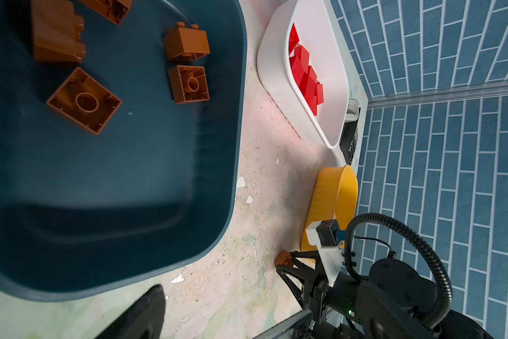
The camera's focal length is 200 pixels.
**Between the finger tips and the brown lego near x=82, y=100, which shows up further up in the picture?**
the brown lego near x=82, y=100

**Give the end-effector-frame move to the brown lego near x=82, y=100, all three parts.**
13.4 centimeters left; 6.6 centimeters up; 10.2 centimeters forward

